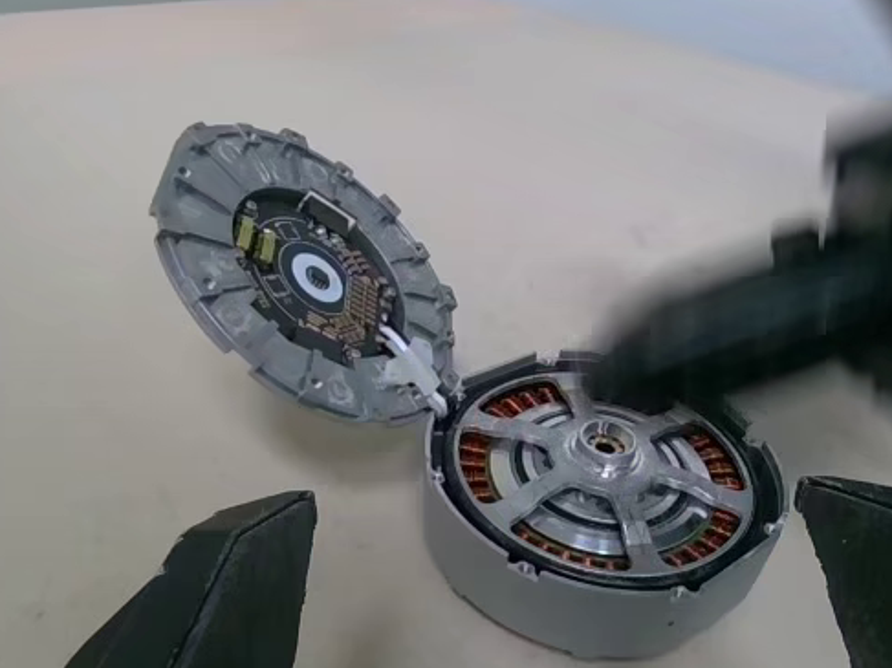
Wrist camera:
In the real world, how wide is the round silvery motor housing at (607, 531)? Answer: approximately 3.2 inches
